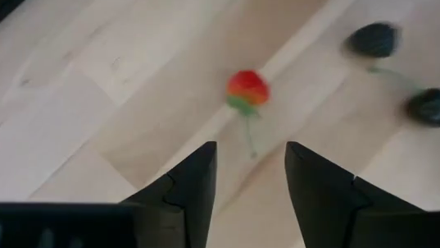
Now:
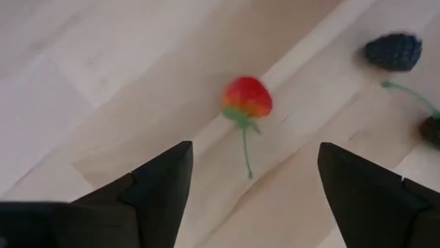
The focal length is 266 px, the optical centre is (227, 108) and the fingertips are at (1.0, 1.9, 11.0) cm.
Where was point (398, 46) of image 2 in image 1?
[378, 35]
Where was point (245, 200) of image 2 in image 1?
[250, 180]
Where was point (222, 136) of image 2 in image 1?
[228, 122]
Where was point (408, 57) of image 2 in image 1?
[389, 44]
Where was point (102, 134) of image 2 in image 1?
[125, 127]
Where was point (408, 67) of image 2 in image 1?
[389, 53]
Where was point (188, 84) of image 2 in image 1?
[196, 80]
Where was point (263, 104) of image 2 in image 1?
[262, 94]
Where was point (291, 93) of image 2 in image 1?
[287, 82]
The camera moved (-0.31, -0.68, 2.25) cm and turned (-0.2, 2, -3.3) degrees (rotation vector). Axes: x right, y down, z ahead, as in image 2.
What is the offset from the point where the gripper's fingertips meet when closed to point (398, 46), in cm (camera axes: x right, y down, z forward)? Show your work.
Same point in image 1: (378, 35)
Lens distortion: small
Without the rotation = (378, 35) rotated by (0.2, -2, 3.3) degrees = (370, 44)
Shift in x = 370 − 398 = -28 px
Pixels from centre = 370 − 227 = 143 px
Depth = (focal length × move right − pixels from centre × move ahead) / shift = (266 × (-0.31) − 143 × 2.25) / (-28) = (-82.46 − 321.75) / (-28) = -404.21 / (-28) = 14.4 cm
Right of the camera = (x − centre x) × depth / focal length = (398 − 227) × 14.4 / 266 = 9.3 cm
Down from the camera = (y − centre y) × depth / focal length = (46 − 108) × 14.4 / 266 = -3.4 cm
From the fingertips = (right, down, depth) − fingertips = (9.3, -3.4, 14.4) − (1.0, 1.9, 11.0) = (8.3, -5.3, 3.4) cm
Between the fingers? no
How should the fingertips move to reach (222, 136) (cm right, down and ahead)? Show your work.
Same point in image 1: (228, 122)
Lens distortion: small
Without the rotation = (228, 122) rotated by (0.2, -2, 3.3) degrees = (218, 121)
Shift in y = 121 − 136 = -15 px
Pixels from centre = 121 − 108 = 13 px
Depth = (focal length × move down − pixels from centre × move ahead) / shift = (266 × (-0.68) − 13 × 2.25) / (-15) = (-180.88 − 29.25) / (-15) = -210.13 / (-15) = 14.0 cm
Right of the camera = (x − centre x) × depth / focal length = (222 − 227) × 14.0 / 266 = -0.3 cm
Down from the camera = (y − centre y) × depth / focal length = (136 − 108) × 14.0 / 266 = 1.5 cm
From the fingertips = (right, down, depth) − fingertips = (-0.3, 1.5, 14.0) − (1.0, 1.9, 11.0) = (-1.3, -0.4, 3.0) cm
Between the fingers? no
